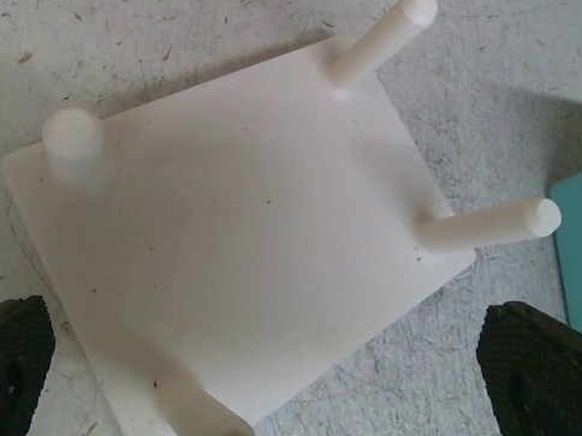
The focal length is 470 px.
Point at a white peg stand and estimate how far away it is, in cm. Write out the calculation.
Location: (248, 245)
Edges: (65, 308), (435, 184)
Size in pixels = sqrt((435 - 65)**2 + (308 - 184)**2) = 390 px
Actual size ~ 15.7 cm
Distance = focal length * actual size / size in pixels = 470 * 15.7 / 390 = 18.9 cm
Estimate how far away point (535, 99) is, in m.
0.274
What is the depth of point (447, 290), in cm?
21.7
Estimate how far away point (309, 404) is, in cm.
18.2
